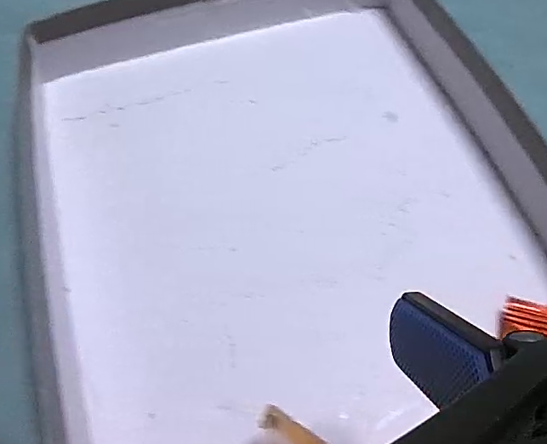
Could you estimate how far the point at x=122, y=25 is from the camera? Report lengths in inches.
I'd estimate 11.4 inches.
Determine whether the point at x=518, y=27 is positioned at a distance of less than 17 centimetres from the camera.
no
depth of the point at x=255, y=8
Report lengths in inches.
The camera is 12.0 inches from the point at x=255, y=8.
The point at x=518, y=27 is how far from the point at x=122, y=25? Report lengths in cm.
Close to 21.1 centimetres.
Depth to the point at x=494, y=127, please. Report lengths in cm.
It's roughly 24.9 centimetres from the lens.
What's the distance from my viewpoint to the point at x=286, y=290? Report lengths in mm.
234 millimetres.
